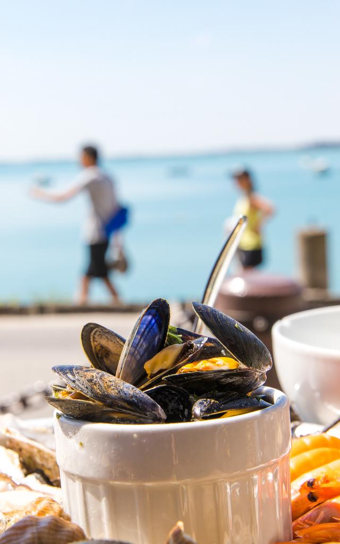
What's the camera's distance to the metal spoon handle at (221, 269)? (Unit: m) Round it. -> Around 0.49 meters.
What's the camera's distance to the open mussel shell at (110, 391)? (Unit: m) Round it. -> Around 0.38 meters.
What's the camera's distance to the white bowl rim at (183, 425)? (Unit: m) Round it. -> Around 0.37 meters.
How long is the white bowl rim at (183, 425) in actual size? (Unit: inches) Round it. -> Around 4 inches.
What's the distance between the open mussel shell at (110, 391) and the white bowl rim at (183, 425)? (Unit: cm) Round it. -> Around 3 centimeters.
